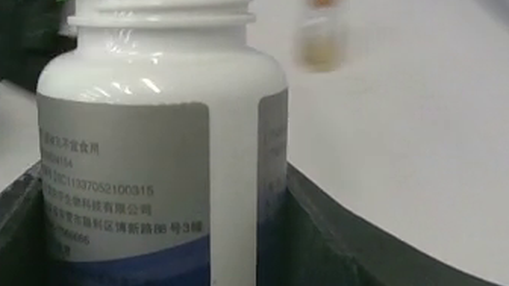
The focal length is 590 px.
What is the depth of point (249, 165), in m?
0.104
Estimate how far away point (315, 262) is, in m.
0.098
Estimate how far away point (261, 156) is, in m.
0.106
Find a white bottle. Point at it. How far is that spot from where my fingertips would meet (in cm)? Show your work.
Where the fingertips would meet: pixel (167, 169), depth ≈ 14.9 cm
White bottle: pixel (162, 114), depth ≈ 9.8 cm
Ahead = object depth - fingertip depth = 9.8 - 14.9 = -5.1 cm
Right of the fingertips ≈ 0.0 cm
Down from the fingertips ≈ -1.5 cm
Total distance = √(ahead² + right² + down²) = √((-5.1)² + 0.0² + (-1.5)²) = 5.3 cm
